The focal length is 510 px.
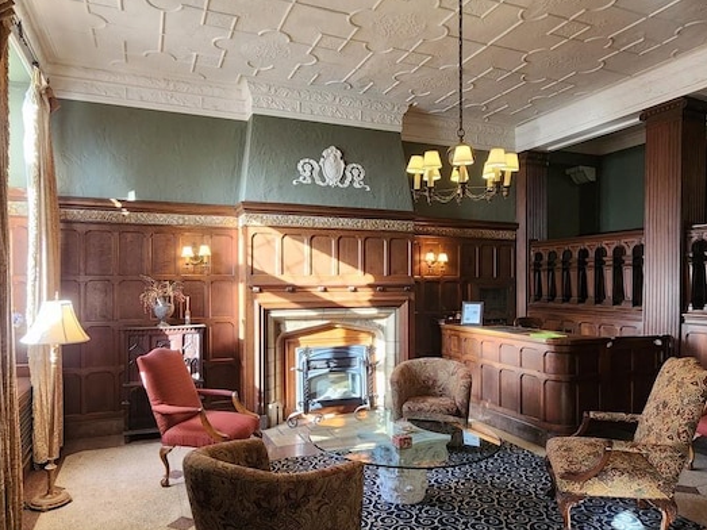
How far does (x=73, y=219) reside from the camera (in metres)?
5.43

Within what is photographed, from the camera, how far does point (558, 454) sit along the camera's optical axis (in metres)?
3.51

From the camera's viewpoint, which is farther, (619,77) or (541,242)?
(541,242)

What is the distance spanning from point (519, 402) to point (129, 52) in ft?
17.7

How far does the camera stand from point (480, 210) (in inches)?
301

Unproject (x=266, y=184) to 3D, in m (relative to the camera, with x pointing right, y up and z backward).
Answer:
(-1.02, 0.94, -6.00)

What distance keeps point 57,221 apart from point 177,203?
1.29 metres

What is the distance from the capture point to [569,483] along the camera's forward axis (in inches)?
128

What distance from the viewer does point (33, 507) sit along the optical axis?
3592 mm

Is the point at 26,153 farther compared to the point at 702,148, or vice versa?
the point at 702,148

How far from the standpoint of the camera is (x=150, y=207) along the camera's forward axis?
5741 mm

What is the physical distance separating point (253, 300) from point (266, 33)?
2810 mm

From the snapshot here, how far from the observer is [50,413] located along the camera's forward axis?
449cm

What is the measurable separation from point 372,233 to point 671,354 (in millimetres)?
3603

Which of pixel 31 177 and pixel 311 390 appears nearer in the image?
pixel 31 177

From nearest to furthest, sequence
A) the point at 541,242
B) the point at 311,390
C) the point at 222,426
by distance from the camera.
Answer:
the point at 222,426
the point at 311,390
the point at 541,242

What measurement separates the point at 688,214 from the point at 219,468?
556 centimetres

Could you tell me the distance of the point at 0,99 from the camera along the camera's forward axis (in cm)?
315

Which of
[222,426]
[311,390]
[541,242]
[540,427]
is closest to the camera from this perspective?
[222,426]

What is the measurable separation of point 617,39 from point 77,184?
5672 millimetres

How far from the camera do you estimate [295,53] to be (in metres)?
5.15

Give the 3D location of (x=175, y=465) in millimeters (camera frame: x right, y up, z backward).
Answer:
(-1659, -1867, -4630)

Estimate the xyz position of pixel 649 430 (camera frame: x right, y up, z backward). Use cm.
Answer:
(208, -117, -358)
